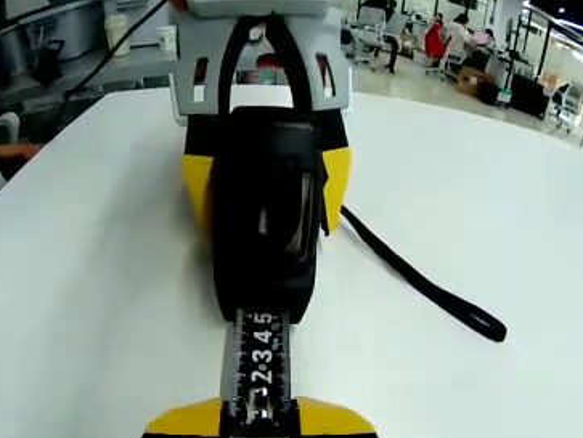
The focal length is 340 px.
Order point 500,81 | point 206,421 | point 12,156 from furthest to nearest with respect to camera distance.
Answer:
point 500,81 → point 12,156 → point 206,421

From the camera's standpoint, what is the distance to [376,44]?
13.280 ft

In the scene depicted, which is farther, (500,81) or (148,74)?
(500,81)

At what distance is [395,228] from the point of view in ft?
0.753

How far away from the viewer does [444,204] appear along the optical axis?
0.262 m

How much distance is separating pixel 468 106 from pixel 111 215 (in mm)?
3939

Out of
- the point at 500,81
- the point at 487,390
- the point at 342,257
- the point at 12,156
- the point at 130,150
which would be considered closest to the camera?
the point at 487,390

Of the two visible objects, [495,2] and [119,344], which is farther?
[495,2]

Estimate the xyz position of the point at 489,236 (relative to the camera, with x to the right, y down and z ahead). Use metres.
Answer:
(0.156, 0.011, 0.235)

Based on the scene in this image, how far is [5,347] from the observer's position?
12.2cm

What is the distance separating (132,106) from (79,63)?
88.0 centimetres

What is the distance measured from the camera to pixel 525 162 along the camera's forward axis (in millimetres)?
377

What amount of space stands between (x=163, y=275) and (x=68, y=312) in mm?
59

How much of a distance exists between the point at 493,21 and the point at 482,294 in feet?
20.510

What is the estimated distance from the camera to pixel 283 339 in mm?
139

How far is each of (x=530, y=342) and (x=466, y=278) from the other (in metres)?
0.061

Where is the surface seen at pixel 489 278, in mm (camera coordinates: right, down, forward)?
(133, 37, 198)

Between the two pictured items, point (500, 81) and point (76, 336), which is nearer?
point (76, 336)

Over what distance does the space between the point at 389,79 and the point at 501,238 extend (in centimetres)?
398.2

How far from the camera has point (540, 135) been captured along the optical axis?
0.515 m

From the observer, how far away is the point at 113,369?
0.128 meters

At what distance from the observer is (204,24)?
0.155 meters

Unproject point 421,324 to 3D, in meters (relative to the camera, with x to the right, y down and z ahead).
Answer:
(0.070, 0.055, 0.166)
